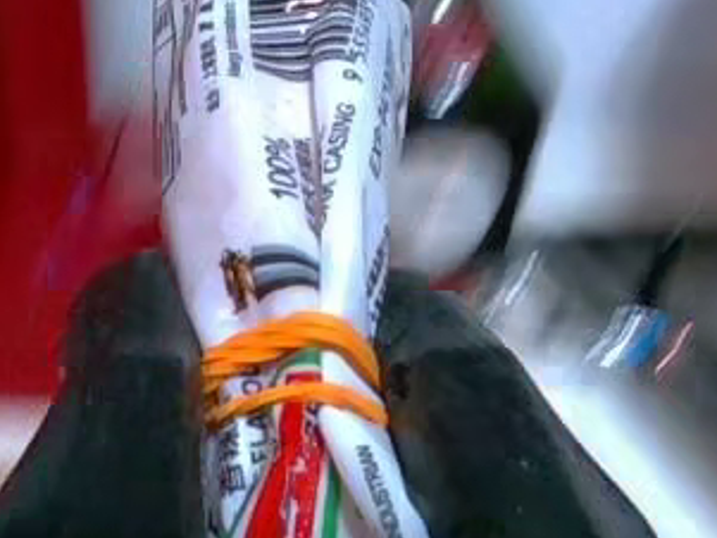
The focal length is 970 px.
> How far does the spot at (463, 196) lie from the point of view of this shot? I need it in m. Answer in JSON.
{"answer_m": 0.392}
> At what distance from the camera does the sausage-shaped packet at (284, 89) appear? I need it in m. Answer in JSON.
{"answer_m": 0.090}
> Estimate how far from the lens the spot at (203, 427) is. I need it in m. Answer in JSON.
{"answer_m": 0.071}
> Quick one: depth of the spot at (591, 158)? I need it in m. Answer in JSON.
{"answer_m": 0.507}
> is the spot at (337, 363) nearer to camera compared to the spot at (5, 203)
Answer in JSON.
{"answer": true}
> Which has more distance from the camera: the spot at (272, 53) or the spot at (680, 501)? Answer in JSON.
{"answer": "spot at (680, 501)"}
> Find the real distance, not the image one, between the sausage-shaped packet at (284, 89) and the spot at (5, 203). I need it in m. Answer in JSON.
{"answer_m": 0.234}
